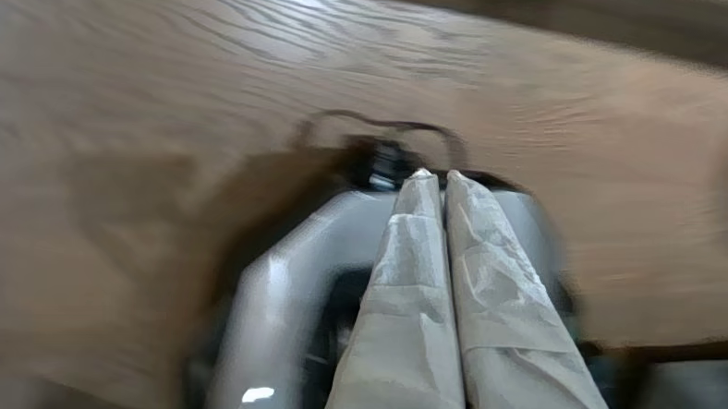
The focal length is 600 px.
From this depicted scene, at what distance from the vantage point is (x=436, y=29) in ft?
3.000

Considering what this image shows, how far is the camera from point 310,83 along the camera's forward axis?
88.3 cm

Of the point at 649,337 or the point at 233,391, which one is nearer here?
the point at 233,391

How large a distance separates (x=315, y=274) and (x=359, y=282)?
5.3 cm

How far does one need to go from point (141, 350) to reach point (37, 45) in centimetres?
47.0

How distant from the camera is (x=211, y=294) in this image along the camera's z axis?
959 mm

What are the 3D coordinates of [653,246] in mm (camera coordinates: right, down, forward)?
(596, 87, 1204)

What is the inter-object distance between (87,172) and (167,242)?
0.149 metres

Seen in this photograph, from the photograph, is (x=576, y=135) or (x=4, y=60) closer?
(x=4, y=60)

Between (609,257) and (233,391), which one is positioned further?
(609,257)

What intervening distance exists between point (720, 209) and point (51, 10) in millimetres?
1250

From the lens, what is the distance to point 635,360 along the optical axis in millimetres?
1302

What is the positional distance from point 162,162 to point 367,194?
0.343m

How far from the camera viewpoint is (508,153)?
40.65 inches

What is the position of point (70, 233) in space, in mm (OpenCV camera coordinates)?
(-414, 41, 866)

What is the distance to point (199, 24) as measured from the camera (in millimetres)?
809

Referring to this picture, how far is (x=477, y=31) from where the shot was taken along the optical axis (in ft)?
3.076

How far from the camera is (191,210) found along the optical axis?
90.5cm

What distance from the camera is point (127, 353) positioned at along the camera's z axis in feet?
3.115

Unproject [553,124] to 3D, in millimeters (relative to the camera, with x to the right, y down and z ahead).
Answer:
(332, -140, 1038)

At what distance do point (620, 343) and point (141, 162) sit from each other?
3.372ft
